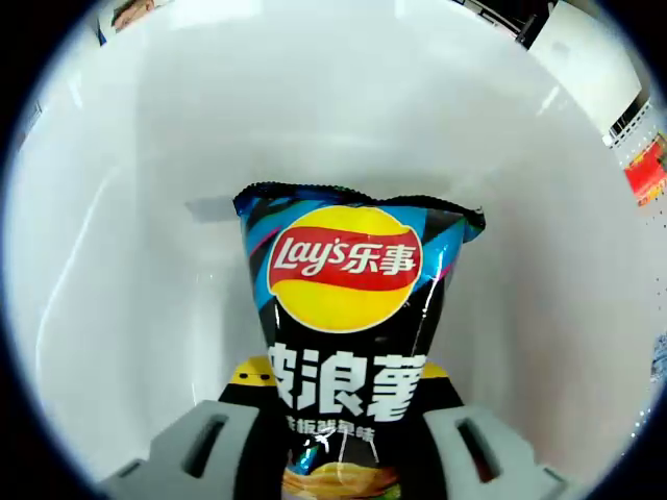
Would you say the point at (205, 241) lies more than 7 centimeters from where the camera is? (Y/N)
Y
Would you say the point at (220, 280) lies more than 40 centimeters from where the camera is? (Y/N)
N
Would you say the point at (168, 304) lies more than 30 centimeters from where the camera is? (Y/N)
N
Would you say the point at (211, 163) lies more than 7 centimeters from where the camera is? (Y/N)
Y
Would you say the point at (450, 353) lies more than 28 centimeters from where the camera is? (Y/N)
N
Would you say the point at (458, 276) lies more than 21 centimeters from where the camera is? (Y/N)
N
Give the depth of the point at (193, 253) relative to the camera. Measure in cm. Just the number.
18.0
